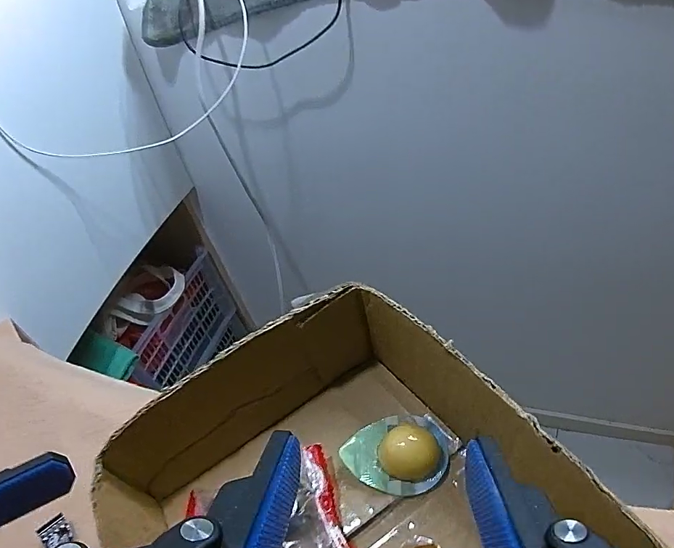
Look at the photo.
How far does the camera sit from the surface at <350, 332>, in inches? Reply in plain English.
About 9.2 inches from the camera.
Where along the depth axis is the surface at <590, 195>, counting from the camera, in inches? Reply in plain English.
Approximately 18.1 inches.
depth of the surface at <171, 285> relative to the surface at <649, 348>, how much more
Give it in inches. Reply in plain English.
6.5 inches.
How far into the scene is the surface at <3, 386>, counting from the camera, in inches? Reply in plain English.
Roughly 12.3 inches from the viewpoint.
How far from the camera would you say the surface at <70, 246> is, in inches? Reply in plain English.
It's about 19.8 inches away.
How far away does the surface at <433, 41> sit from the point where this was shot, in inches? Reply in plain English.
It's roughly 16.3 inches from the lens.
